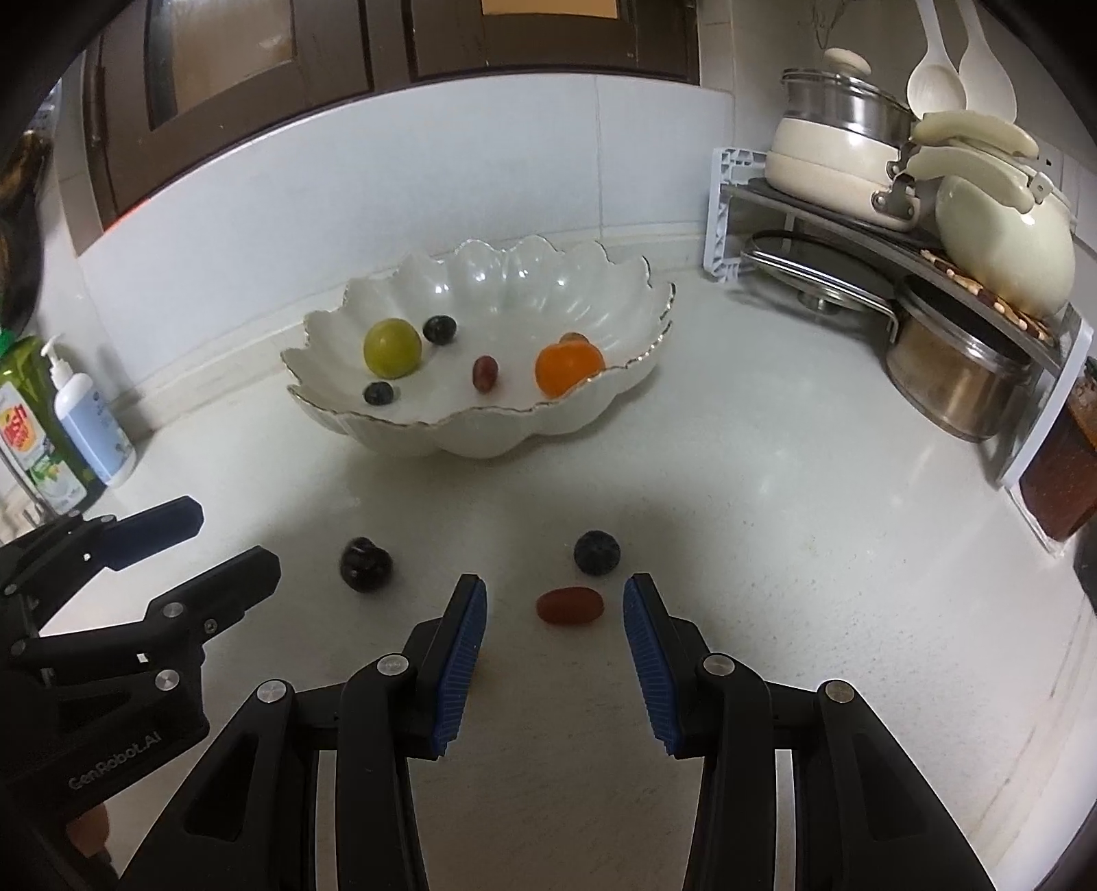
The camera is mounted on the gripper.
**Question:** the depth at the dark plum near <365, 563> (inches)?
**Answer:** 7.4 in.

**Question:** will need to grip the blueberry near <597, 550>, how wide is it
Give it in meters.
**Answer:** 0.022 m.

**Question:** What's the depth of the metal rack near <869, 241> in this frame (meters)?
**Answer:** 0.238 m.

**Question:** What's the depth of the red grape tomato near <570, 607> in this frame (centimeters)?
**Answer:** 17.9 cm.

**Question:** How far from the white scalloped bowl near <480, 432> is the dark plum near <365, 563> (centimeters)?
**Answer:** 8.6 cm.

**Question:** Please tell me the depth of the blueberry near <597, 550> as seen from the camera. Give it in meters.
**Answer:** 0.197 m.

